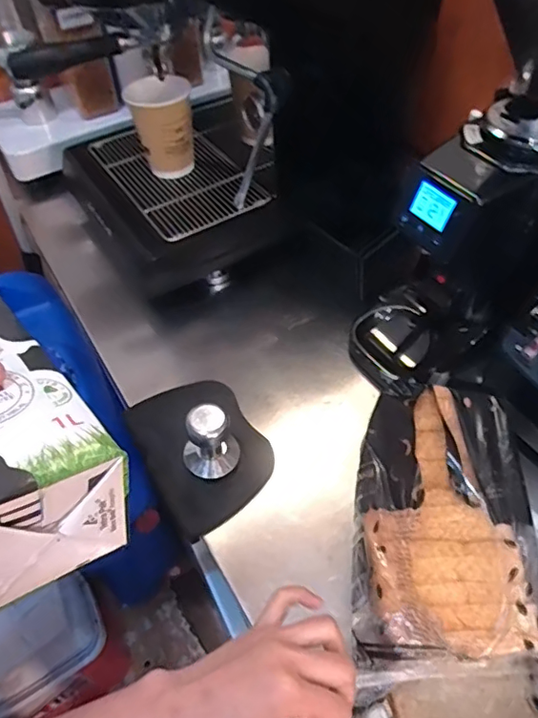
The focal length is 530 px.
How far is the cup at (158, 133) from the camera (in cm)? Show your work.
Edges: (155, 75), (161, 178)
Actual size ≈ 14.0 cm
Apparent size = √((161 − 155)² + (178 − 75)²) = 103 px
Distance = focal length × actual size / apparent size = 530 × 14.0 / 103 = 72.0 cm
